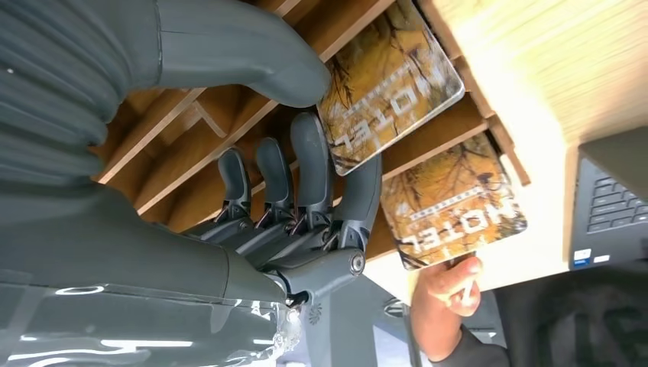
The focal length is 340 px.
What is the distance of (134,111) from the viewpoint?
0.787 feet
